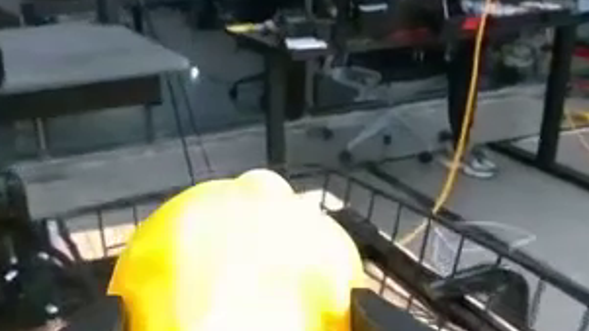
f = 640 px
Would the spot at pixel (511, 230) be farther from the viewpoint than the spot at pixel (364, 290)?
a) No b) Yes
b) Yes
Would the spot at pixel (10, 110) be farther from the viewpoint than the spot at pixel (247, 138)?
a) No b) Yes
a) No
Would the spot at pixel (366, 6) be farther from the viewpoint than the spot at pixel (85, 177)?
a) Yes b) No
b) No
